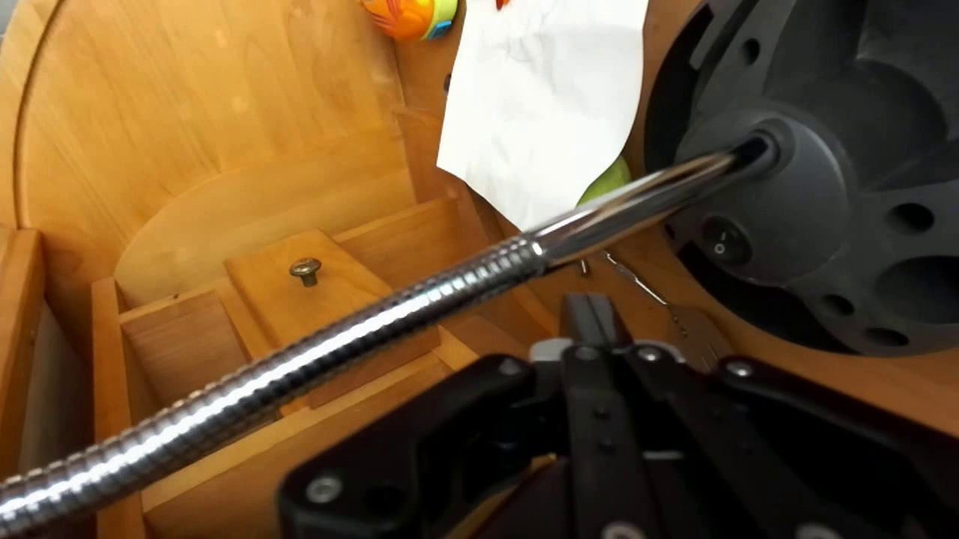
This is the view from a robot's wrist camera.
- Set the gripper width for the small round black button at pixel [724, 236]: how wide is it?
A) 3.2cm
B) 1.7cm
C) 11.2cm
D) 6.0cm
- B)
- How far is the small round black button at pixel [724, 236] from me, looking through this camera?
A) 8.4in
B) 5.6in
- A)
